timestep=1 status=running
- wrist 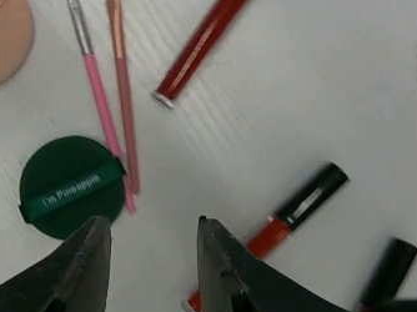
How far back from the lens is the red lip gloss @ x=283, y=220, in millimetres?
The red lip gloss @ x=283, y=220 sits about 245 millimetres away.
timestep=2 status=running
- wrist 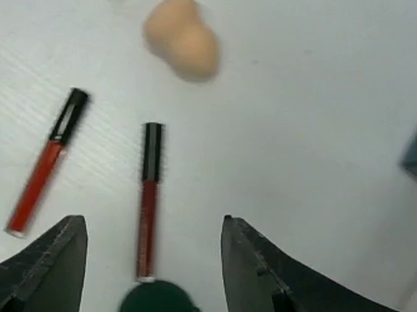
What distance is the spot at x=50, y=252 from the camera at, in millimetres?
Somewhere near 106 millimetres.
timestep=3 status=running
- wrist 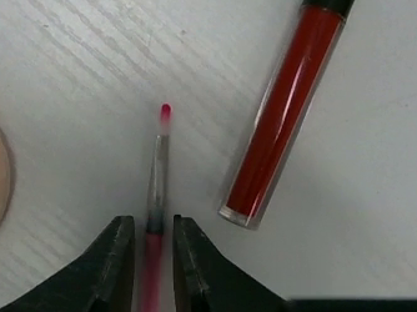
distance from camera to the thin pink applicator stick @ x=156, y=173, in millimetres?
Around 147 millimetres.
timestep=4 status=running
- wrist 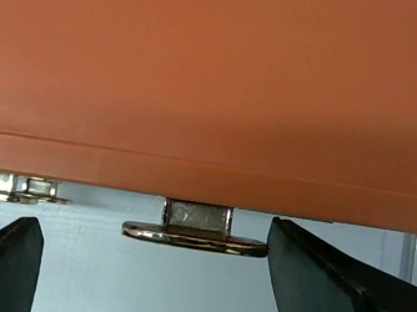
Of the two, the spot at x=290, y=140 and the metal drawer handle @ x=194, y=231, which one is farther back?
The metal drawer handle @ x=194, y=231, I'd say.
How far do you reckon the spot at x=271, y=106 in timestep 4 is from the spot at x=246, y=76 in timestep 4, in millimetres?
Around 8 millimetres.
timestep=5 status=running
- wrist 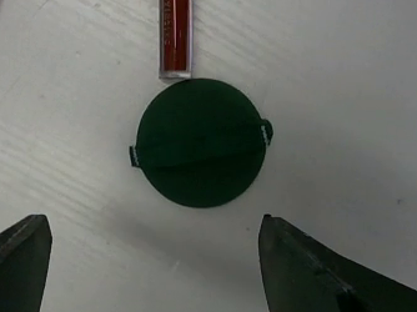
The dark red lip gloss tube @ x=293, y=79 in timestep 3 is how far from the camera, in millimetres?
It's 142 millimetres away.
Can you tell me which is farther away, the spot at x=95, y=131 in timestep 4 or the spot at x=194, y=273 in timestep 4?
It would be the spot at x=194, y=273 in timestep 4.
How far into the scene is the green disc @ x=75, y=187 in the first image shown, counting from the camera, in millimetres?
Close to 229 millimetres.
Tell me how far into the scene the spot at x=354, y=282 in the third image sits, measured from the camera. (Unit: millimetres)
159 millimetres, roughly.
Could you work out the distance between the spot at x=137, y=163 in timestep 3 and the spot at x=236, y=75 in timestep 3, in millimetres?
About 39 millimetres.
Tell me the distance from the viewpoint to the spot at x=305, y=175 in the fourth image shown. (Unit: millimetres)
It's about 104 millimetres away.
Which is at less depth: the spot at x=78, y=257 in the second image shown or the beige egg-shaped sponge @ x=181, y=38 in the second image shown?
The spot at x=78, y=257 in the second image shown, by the look of it.
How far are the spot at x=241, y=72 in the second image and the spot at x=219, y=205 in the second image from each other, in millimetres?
My estimate is 92 millimetres.
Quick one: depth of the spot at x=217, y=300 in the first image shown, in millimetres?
Roughly 111 millimetres from the viewpoint.
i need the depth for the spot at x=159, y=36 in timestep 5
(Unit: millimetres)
Close to 196 millimetres.
